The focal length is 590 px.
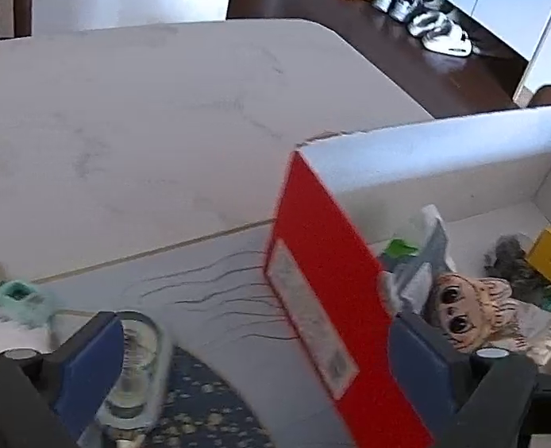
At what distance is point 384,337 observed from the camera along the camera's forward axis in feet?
0.925

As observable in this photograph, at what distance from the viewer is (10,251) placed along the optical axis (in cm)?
36.8

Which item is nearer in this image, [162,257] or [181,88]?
[162,257]

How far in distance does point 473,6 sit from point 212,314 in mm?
2178

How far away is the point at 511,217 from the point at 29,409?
1.565 feet

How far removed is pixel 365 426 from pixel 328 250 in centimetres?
10.0

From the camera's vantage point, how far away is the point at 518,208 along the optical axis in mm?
500

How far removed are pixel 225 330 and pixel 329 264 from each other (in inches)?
3.45

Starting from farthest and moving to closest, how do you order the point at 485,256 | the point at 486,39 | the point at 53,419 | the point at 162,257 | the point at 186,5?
the point at 486,39
the point at 186,5
the point at 485,256
the point at 162,257
the point at 53,419

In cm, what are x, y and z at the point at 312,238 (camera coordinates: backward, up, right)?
(-32.9, -0.8, 2.0)

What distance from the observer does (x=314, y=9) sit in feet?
7.805

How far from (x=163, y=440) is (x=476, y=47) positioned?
2.349 meters

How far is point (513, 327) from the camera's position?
350 mm

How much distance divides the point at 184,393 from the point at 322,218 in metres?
0.127

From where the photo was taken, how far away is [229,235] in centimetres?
41.9

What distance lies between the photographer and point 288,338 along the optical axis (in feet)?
1.215

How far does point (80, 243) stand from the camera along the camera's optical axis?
38.6 cm

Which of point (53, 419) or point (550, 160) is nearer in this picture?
point (53, 419)

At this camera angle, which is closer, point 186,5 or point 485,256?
point 485,256

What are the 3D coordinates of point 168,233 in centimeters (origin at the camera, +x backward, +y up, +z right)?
(-40.9, -0.7, -7.4)

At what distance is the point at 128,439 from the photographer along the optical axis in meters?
0.292

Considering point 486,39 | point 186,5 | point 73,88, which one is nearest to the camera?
point 73,88

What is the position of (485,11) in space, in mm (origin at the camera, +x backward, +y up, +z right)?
(-2129, 820, 832)
